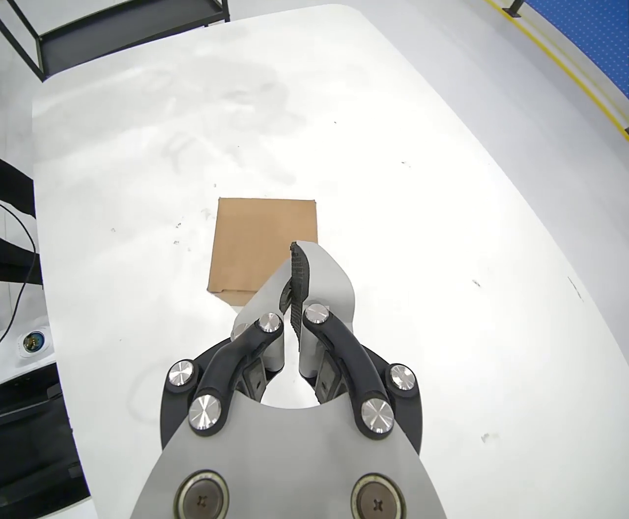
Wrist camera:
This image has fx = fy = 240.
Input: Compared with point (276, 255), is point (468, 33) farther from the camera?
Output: Yes
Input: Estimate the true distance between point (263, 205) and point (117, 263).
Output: Approximately 18.4 centimetres
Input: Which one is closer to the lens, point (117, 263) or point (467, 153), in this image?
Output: Point (117, 263)
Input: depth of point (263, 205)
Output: Approximately 19.5 centimetres
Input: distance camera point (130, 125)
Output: Approximately 31.6 centimetres
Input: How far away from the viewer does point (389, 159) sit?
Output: Approximately 31.7 centimetres
